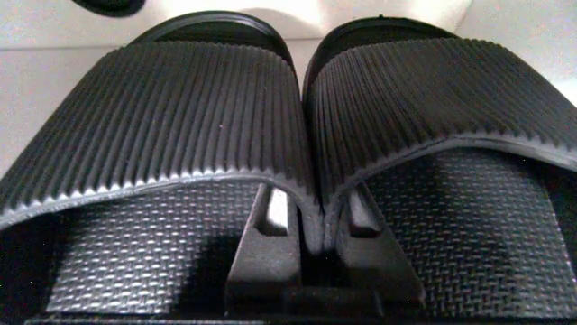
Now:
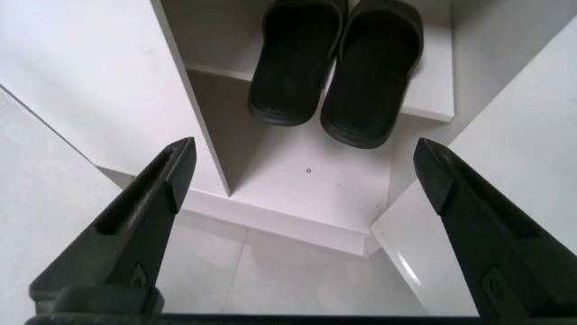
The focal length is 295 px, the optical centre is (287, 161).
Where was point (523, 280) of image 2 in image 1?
on the gripper
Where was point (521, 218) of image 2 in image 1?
on the gripper
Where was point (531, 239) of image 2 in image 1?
on the gripper
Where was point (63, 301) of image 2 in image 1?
on the gripper
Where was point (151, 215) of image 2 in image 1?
on the gripper
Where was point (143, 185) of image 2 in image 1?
on the gripper
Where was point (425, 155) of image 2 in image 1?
on the gripper
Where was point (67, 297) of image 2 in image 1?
on the gripper
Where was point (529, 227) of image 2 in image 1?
on the gripper
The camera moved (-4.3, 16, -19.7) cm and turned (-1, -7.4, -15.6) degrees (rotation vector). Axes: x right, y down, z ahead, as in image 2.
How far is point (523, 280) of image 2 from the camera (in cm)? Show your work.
Match in image 1: it moves with the camera, so can't triangulate
Estimated depth ≈ 6.8 cm
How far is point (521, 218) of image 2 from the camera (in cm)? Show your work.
Match in image 1: it moves with the camera, so can't triangulate
Estimated depth ≈ 7.8 cm
